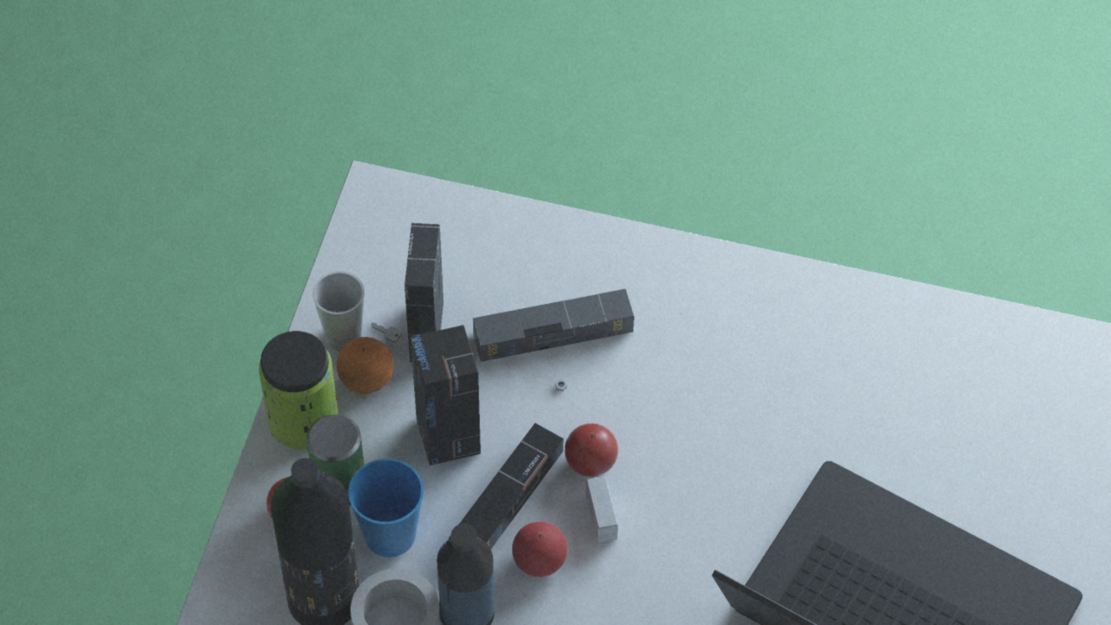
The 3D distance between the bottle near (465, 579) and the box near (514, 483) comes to 0.2m.
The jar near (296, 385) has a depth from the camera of 2.9m.
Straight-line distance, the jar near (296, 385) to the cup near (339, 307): 0.2m.
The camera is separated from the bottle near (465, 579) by 2.8m.
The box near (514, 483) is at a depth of 3.0m.
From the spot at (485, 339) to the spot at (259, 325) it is 1.1m.
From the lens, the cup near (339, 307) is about 3.1m away.
